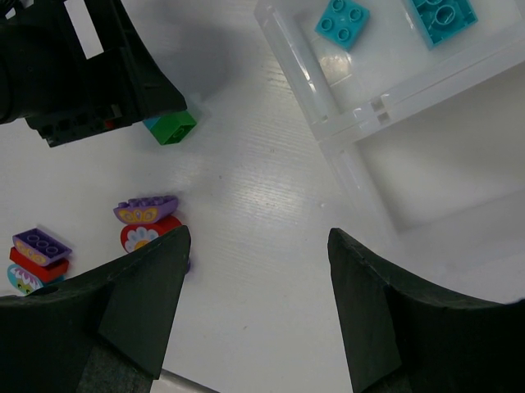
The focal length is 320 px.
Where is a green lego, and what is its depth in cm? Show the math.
Position in the image: (168, 128)
Edges: (152, 133), (196, 123)
Size in pixels = sqrt((196 - 152)^2 + (133 - 123)^2) = 45 px
Real size ≈ 4.4 cm
Distance from the camera = focal length * real size / size in pixels = 320 * 4.4 / 45 = 31.3 cm
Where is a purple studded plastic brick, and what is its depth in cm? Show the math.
Position in the image: (35, 245)
Edges: (32, 260), (48, 235)
Size in pixels = sqrt((48 - 32)^2 + (260 - 235)^2) = 30 px
Real size ≈ 3.8 cm
Distance from the camera = focal length * real size / size in pixels = 320 * 3.8 / 30 = 40.5 cm
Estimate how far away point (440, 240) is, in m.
0.290
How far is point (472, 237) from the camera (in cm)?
28.2
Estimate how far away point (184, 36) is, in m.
0.314
